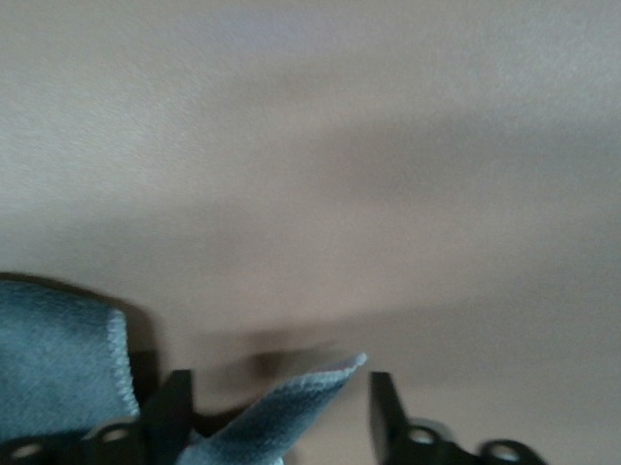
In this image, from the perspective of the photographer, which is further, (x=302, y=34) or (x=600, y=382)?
(x=600, y=382)

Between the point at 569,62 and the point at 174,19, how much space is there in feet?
0.47

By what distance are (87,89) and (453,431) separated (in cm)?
20.4

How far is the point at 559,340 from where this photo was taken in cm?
18.0

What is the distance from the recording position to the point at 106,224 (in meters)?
0.17

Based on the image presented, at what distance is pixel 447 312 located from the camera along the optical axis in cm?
17.8

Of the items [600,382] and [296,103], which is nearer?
[296,103]

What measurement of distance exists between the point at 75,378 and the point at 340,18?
170mm

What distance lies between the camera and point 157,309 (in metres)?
0.18

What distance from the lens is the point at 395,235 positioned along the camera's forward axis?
172mm

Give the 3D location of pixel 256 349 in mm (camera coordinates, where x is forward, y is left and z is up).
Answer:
(183, 22, -49)

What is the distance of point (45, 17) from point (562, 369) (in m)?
0.24

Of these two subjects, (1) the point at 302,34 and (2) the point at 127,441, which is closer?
(2) the point at 127,441

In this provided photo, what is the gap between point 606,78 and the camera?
0.518 ft

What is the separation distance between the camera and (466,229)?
0.17m

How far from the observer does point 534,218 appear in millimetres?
169

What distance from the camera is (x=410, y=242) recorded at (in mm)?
172

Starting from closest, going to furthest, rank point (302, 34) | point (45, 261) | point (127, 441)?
point (127, 441)
point (302, 34)
point (45, 261)

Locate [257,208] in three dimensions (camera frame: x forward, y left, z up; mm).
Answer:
(170, 20, 9)

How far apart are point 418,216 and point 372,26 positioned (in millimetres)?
72

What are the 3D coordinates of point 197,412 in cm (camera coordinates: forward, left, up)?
(19.0, 4.9, -7.9)

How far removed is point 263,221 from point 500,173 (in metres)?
0.09

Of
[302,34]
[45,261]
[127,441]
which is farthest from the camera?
[45,261]
